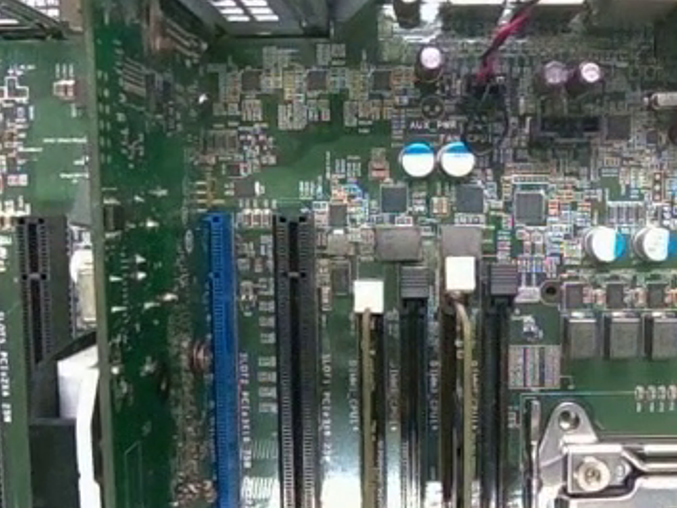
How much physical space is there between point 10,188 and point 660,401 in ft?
0.561

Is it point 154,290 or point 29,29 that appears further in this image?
point 29,29

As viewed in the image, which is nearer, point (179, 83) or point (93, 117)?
point (93, 117)

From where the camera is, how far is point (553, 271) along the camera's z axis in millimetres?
185

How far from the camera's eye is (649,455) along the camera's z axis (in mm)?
181

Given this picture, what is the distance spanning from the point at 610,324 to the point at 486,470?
0.158 feet

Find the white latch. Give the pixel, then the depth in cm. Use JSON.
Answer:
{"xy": [461, 278], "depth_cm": 16.9}

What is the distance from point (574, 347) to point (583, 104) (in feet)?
0.196

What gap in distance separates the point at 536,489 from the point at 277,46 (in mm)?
127

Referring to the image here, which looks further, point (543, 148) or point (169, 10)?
point (543, 148)

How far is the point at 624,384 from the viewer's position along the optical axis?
0.608 ft

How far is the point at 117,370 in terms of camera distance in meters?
0.124

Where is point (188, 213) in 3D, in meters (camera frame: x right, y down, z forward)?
(-0.031, -0.008, 0.165)

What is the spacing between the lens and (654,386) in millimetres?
185

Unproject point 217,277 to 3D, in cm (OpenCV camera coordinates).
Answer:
(-2.8, 0.6, 18.4)

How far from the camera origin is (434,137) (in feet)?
0.609

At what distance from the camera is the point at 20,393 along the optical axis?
20.0 cm

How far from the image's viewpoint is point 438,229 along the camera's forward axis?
187mm
